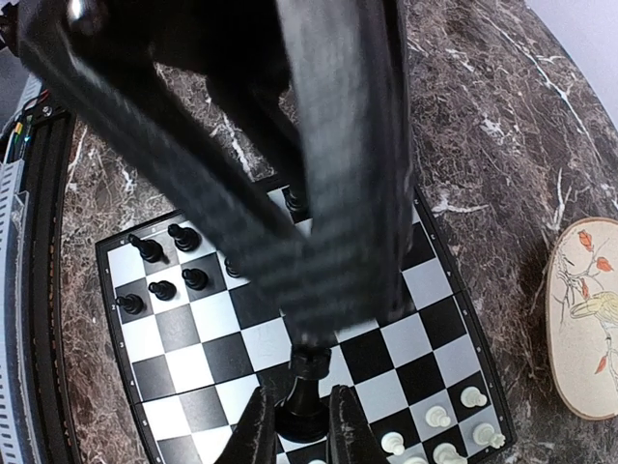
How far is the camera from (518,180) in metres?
0.279

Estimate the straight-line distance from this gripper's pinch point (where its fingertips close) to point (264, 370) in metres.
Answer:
0.137

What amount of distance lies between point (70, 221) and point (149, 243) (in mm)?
122

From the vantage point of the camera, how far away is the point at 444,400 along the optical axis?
20.8cm

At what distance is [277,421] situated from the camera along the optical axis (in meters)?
0.078

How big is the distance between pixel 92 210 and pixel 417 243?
30.0 centimetres

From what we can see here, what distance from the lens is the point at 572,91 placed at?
0.319m

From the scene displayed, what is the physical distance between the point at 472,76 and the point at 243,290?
1.117ft

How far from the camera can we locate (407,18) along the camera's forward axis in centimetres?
35.5

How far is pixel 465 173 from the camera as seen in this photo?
0.926ft

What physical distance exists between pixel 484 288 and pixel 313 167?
10.24 inches

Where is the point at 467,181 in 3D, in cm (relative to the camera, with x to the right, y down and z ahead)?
(15.6, -4.8, 28.0)

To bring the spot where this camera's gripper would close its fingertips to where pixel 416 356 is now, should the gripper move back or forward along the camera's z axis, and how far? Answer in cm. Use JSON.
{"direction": "forward", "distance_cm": 12.6}

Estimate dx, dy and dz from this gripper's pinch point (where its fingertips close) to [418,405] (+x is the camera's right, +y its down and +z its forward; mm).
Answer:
(86, 73, 114)

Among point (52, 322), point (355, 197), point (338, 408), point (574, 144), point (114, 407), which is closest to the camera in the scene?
point (355, 197)

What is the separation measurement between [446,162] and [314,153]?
281 millimetres

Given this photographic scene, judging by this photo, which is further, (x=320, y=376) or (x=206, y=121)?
(x=206, y=121)

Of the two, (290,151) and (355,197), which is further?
(290,151)

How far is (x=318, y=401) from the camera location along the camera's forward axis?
0.082 m

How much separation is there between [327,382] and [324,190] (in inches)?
8.00

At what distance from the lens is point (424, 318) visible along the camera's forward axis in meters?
0.228

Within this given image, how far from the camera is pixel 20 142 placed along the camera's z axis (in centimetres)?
31.9

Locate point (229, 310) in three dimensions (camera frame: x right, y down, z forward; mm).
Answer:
(-52, 57, 234)

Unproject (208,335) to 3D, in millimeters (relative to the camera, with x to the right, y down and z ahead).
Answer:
(-67, 76, 229)

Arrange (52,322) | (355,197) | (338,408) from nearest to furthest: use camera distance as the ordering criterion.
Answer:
1. (355,197)
2. (338,408)
3. (52,322)

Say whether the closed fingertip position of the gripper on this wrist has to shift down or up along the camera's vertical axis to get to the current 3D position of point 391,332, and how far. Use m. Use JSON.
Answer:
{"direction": "down", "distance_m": 0.020}

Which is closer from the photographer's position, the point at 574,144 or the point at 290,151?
the point at 290,151
